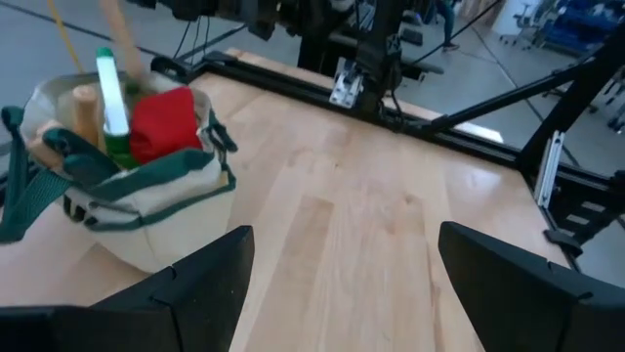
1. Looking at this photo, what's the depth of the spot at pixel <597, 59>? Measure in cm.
Around 53.4 centimeters.
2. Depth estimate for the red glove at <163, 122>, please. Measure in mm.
It's 280 millimeters away.
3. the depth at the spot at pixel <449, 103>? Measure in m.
Somewhere near 3.124 meters.
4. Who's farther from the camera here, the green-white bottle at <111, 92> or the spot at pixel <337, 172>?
The more distant is the spot at pixel <337, 172>.
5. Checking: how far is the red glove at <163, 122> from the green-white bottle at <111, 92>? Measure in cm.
Best guess: 4.9 centimeters.
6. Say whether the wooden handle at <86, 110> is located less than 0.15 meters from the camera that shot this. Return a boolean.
False
